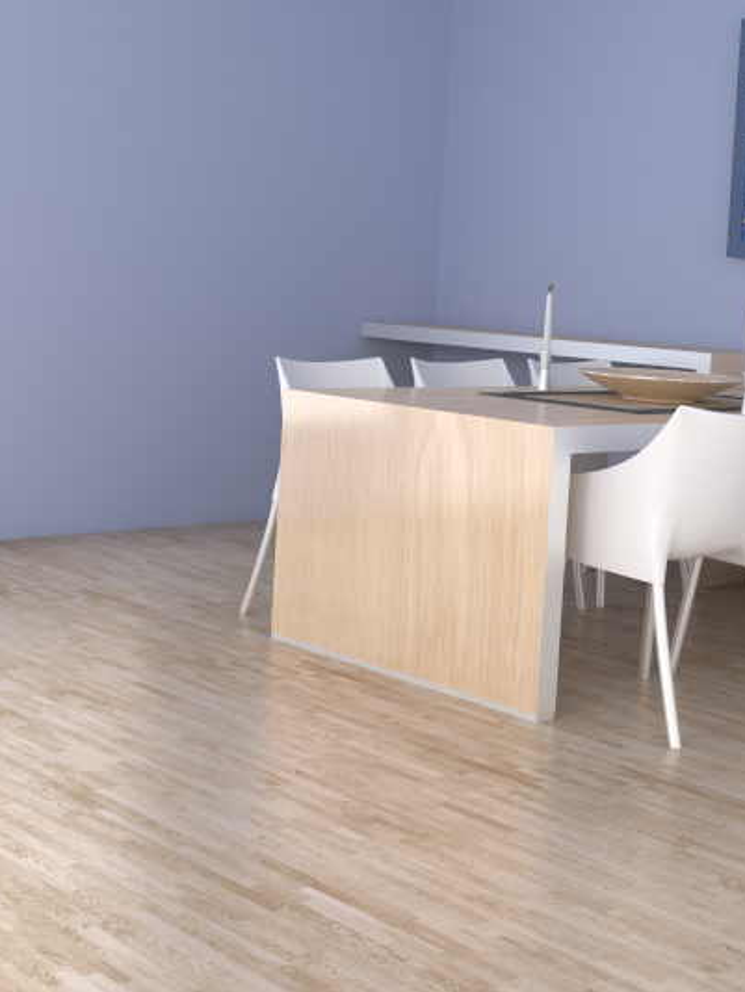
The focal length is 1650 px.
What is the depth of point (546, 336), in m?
5.218
